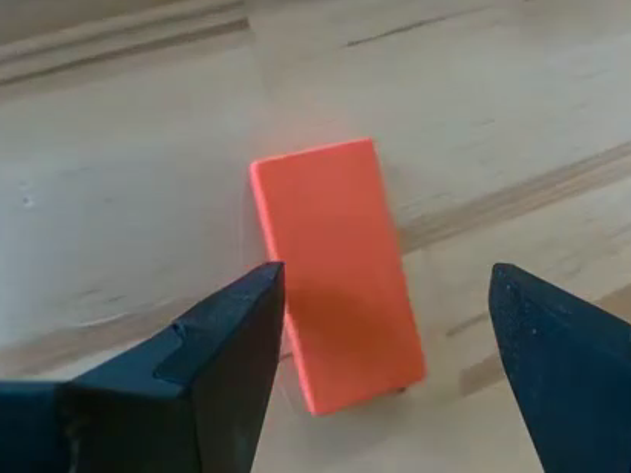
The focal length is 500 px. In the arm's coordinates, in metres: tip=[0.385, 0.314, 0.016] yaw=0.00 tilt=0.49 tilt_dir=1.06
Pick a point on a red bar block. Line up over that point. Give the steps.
Red bar block: pixel (336, 273)
Where the gripper would land: (381, 284)
Gap right in the picture: about -0.012 m
Gap up in the picture: about 0.003 m
Picture right, in the arm's axes = (cos(yaw), sin(yaw)) = (cos(0.00), sin(0.00)) = (1.000, 0.000)
Picture up, in the arm's axes = (-sin(yaw), cos(yaw)) = (0.000, 1.000)
Move = gap right * picture right + gap up * picture up = -0.012 * (1.000, 0.000) + 0.003 * (0.000, 1.000) = (-0.012, 0.003) m
New position = tip + move = (0.385, 0.314) + (-0.012, 0.003) = (0.373, 0.317) m
Length of the move = sqrt((-0.012)^2 + 0.003^2) = 0.012 m
Lined up to begin with (within 0.02 m)? 0.012 < 0.02, so yes
